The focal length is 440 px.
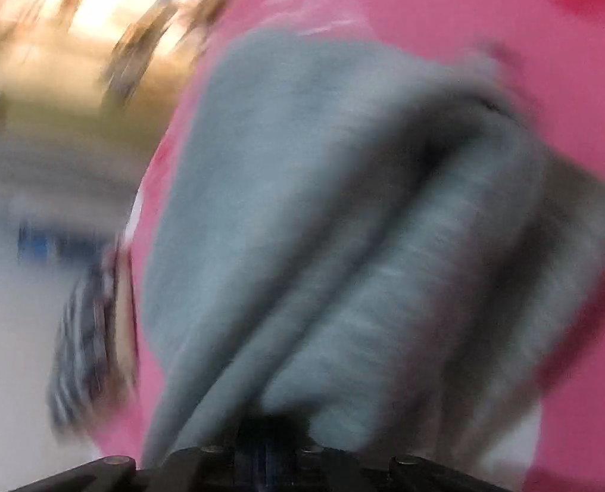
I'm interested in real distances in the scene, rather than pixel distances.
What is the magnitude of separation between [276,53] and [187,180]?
89mm

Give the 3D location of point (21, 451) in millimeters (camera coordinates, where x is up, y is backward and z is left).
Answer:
(-623, -1093, 887)

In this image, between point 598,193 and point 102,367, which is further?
point 102,367

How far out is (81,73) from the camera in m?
1.882

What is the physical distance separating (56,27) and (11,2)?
337 mm

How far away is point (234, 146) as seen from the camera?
20.6 cm

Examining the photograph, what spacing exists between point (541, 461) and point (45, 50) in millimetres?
2466

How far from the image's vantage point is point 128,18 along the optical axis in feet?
5.522

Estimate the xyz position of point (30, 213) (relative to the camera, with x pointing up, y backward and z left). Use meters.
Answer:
(0.151, -1.380, 0.959)

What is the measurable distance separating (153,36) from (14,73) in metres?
0.663

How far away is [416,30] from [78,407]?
599mm

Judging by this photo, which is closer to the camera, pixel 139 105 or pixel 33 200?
pixel 33 200

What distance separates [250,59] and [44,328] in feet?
5.132

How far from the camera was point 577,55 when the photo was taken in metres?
0.139

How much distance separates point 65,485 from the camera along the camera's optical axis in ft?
0.214

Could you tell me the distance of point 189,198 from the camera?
0.238 m

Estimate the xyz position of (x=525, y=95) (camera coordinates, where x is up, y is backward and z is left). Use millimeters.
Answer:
(64, -158, -90)

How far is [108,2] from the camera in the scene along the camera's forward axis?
2526 mm

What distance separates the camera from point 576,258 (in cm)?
11.8

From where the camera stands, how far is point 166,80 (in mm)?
2162

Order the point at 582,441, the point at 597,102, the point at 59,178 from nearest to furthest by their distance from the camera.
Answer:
the point at 582,441 < the point at 597,102 < the point at 59,178

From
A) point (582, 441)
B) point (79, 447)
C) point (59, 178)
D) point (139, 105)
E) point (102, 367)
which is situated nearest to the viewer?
point (582, 441)

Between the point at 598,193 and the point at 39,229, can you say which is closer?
the point at 598,193
